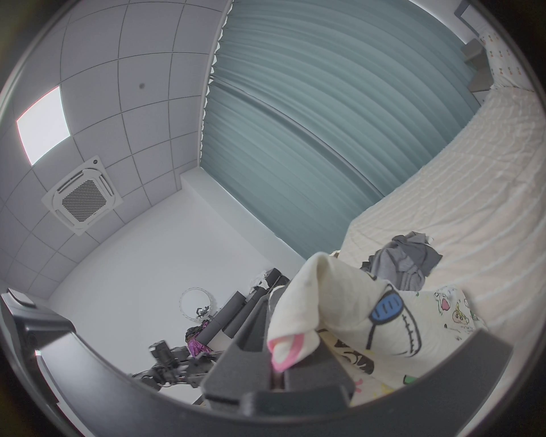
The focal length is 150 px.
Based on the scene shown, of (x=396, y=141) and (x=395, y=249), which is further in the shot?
(x=396, y=141)

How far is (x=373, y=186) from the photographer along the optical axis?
1.207 metres

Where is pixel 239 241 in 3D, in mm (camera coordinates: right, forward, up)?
(-557, 2403, -386)

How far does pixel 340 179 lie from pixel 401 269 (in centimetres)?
116.9

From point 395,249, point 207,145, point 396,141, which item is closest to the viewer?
point 395,249

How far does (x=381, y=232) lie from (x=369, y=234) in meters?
0.109

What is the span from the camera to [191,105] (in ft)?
5.246

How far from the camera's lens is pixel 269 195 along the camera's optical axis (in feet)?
6.800

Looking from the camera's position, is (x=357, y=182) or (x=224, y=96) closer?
(x=357, y=182)

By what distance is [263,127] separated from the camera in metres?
1.506

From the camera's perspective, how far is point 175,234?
2.225 meters

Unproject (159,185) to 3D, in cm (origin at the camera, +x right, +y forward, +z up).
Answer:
(-198.6, 216.5, 58.2)

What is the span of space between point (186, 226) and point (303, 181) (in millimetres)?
2080

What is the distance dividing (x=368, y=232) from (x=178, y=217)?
9.189 ft

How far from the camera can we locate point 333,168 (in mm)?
1344

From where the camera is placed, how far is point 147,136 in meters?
1.392

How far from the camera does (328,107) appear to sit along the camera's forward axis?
104.6cm

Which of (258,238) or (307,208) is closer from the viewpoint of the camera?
(307,208)

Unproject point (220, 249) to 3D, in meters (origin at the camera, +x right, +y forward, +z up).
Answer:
(-0.882, 2.379, -0.511)

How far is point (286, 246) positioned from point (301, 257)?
1.107 feet

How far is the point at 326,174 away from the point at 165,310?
9.034ft

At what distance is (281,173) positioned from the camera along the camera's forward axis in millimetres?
1744

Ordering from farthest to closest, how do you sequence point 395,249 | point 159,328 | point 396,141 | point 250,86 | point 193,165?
point 193,165
point 159,328
point 250,86
point 396,141
point 395,249
